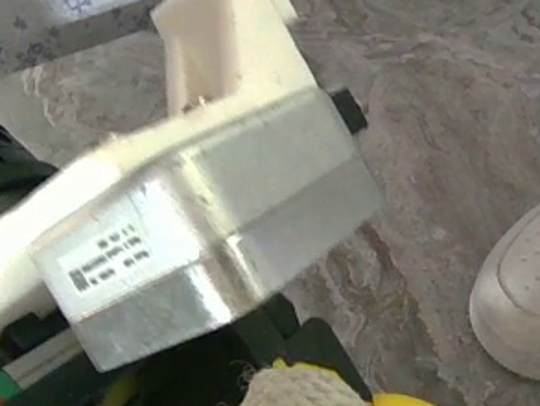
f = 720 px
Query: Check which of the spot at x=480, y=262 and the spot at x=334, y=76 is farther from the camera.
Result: The spot at x=334, y=76.
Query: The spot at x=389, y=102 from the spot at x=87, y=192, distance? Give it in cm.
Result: 48.0 centimeters.
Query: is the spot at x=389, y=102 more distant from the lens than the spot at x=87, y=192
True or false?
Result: True.
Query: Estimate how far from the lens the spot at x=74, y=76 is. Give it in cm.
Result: 64.9 centimeters.
